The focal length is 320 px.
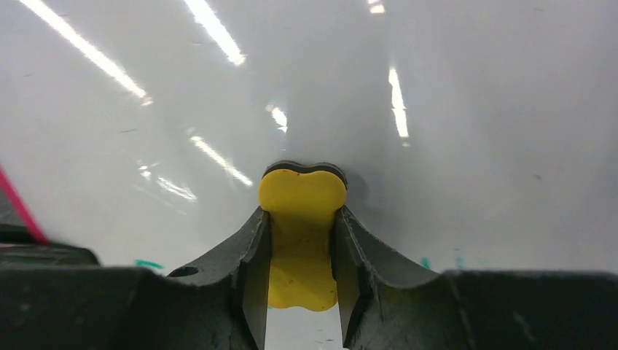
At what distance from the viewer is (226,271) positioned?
7.4 cm

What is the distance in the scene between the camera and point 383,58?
0.133m

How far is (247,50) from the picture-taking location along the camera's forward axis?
13.6 centimetres

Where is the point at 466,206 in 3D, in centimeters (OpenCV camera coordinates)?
(7.9, 1.5, 15.6)

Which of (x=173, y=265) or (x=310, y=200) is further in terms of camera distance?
(x=173, y=265)

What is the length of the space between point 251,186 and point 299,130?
1.54 inches

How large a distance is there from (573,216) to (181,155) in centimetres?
19.7

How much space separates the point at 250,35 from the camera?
0.134 m

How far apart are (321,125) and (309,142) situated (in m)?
0.010

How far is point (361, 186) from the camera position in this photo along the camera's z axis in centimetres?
15.7

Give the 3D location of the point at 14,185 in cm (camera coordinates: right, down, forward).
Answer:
(-16.3, 0.5, 17.4)

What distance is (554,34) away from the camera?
0.410ft

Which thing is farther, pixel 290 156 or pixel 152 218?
pixel 152 218

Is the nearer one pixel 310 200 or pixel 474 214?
pixel 310 200

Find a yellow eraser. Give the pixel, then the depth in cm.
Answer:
[301,240], 13.6 cm

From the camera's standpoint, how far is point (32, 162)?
167mm

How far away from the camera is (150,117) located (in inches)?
5.97

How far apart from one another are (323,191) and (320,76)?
51 millimetres
